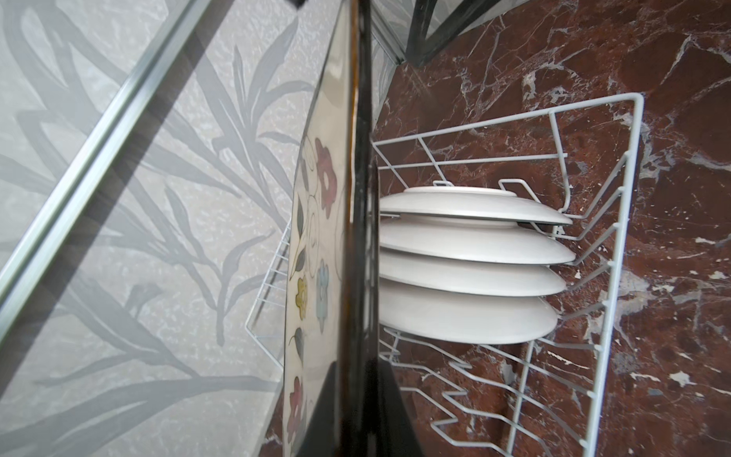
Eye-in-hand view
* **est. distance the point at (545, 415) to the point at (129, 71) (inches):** 25.3
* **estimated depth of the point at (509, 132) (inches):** 15.4
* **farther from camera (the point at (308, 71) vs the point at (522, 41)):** point at (308, 71)
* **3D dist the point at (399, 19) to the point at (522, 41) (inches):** 13.2
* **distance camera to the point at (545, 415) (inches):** 10.0
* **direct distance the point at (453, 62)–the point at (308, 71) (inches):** 12.0
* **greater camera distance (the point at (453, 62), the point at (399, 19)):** point at (399, 19)
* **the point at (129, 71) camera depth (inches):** 14.7
